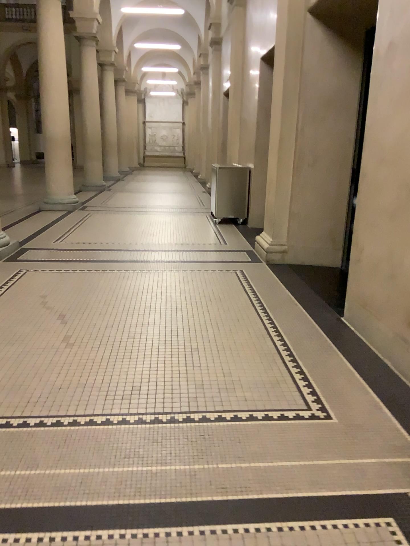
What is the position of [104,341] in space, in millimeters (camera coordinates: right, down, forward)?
(-681, 509, 3086)

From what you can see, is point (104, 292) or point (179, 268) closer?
point (104, 292)

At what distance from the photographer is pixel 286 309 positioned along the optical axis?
3775 millimetres

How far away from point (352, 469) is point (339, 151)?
3.84 m

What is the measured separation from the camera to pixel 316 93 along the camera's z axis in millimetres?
4848

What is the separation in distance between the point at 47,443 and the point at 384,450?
1.51 meters

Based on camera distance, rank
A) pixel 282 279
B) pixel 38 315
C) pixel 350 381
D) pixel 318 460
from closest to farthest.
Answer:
pixel 318 460
pixel 350 381
pixel 38 315
pixel 282 279

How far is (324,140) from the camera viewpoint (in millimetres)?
4945

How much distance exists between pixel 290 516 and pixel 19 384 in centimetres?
163

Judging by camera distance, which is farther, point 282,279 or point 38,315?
point 282,279

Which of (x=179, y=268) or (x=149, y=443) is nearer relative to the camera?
(x=149, y=443)

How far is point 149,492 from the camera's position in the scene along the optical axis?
5.74ft

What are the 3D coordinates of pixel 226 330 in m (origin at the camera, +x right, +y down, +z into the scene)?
(0.16, 0.47, 3.30)

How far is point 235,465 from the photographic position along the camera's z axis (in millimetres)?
1918

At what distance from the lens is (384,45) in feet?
9.52

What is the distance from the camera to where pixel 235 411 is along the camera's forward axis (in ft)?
7.55

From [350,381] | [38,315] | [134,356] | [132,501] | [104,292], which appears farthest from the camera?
[104,292]

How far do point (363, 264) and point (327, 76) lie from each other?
2539 mm

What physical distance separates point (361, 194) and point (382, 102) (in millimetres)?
633

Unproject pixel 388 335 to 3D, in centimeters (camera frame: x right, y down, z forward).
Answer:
(117, 43, 286)

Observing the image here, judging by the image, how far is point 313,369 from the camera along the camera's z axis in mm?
2758

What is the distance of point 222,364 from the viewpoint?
2797mm

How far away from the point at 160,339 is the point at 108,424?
101cm
